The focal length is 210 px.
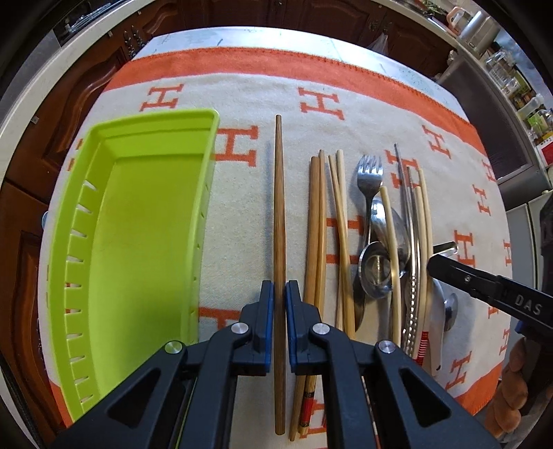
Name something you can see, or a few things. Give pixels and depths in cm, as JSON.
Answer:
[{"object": "long dark wooden chopstick", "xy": [278, 207], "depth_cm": 14.7}, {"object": "lime green tray", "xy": [145, 221], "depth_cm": 14.3}, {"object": "fork", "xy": [370, 172], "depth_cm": 16.0}]

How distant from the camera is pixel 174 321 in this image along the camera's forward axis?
13.0cm

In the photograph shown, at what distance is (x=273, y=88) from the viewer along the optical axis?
18.9 centimetres

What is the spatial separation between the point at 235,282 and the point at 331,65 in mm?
294

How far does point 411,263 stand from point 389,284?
33 millimetres

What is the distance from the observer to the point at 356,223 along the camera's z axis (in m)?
0.16

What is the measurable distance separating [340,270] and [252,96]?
0.18m

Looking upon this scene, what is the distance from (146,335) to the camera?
124 millimetres

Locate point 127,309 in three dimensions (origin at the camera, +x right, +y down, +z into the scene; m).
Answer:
(-0.112, 0.057, 0.126)

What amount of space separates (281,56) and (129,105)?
7.92 inches

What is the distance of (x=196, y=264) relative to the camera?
12.4cm

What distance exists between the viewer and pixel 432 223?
17.5 cm

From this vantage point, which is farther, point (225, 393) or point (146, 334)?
point (146, 334)

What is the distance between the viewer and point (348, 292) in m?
0.14

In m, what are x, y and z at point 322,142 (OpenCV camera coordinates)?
(0.043, -0.084, 0.178)

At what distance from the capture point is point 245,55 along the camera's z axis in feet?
0.67

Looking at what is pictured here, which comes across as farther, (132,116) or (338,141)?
(338,141)

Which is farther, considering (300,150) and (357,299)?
(300,150)
